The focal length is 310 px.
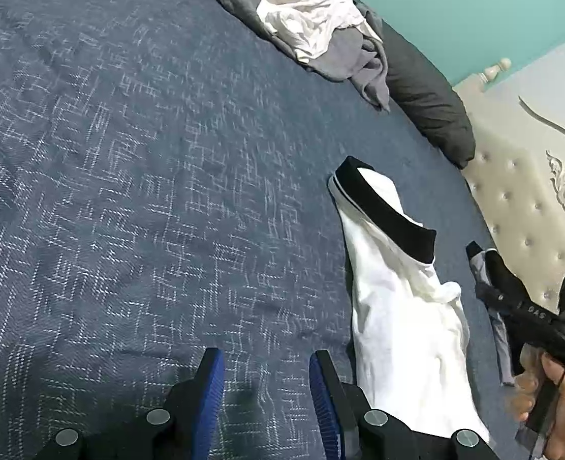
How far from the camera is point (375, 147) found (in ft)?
1.684

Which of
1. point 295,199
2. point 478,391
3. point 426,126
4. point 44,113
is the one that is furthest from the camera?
point 426,126

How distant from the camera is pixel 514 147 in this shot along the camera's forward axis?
93.5 cm

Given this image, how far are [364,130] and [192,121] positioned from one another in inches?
15.40

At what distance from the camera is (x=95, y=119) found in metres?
0.156

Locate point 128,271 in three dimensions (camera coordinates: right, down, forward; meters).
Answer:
(-0.074, 0.018, 0.139)

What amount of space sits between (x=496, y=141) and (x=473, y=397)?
3.421ft

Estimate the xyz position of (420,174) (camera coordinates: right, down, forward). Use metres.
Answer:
(0.326, -0.138, 0.695)

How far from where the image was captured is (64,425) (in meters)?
0.083

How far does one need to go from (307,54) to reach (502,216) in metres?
0.885

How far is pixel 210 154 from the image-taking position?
209mm

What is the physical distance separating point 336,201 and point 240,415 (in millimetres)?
216

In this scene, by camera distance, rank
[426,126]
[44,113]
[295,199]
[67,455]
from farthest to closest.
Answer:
[426,126]
[295,199]
[44,113]
[67,455]

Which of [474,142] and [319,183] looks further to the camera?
[474,142]

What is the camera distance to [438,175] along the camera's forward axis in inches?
33.62

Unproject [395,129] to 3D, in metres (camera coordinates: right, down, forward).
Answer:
(0.291, -0.264, 0.756)

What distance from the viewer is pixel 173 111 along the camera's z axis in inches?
7.93

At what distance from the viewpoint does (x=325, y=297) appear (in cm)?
23.4

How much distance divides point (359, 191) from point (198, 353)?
0.675 feet

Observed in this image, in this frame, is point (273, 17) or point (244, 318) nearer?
point (244, 318)

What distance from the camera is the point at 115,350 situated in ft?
0.382

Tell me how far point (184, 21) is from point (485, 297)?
1.514 ft
